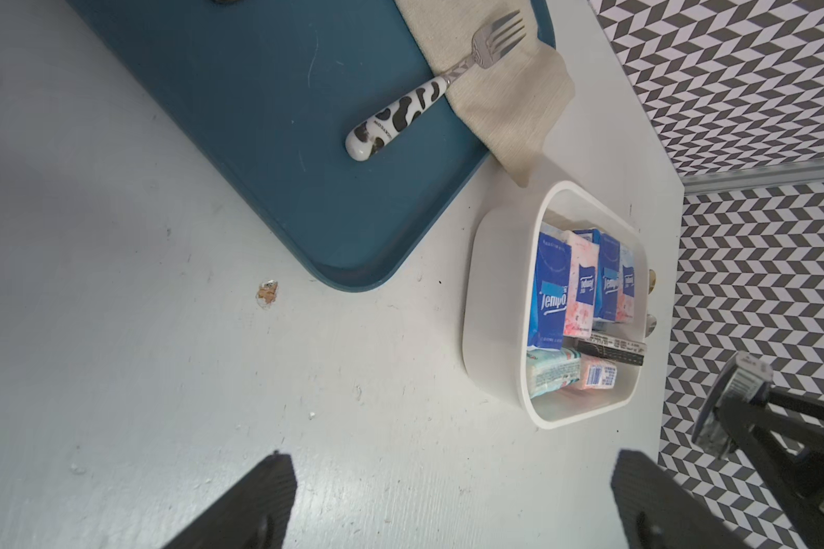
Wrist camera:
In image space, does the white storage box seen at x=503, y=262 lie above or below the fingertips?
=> Above.
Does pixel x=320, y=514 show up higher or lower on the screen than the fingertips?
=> Lower.
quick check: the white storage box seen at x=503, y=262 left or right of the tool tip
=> right
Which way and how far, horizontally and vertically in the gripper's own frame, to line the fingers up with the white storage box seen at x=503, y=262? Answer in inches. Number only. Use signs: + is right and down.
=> (2.0, 1.0)
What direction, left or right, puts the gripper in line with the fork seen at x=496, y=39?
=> right
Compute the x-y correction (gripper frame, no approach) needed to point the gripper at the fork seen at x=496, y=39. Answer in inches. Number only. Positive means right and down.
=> (2.0, -4.2)
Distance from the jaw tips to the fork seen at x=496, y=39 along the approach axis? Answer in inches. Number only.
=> 9.7
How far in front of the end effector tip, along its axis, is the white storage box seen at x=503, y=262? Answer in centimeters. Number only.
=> 15.4
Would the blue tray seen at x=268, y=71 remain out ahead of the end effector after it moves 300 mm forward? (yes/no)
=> No.
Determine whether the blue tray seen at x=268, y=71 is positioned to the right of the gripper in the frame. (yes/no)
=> No.
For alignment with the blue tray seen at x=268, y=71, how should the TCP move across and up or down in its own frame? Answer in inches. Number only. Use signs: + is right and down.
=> (-3.1, -3.4)
